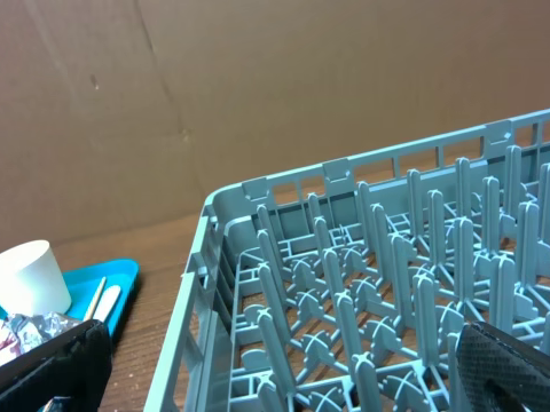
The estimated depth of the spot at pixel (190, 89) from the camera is 0.561 m.
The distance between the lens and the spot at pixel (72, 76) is 0.551 m.
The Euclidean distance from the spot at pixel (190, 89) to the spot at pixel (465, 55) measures 0.413 m.
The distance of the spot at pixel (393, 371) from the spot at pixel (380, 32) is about 0.459 m.
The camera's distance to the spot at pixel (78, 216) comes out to 0.657 m.
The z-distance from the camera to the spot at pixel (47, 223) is 0.663 m.
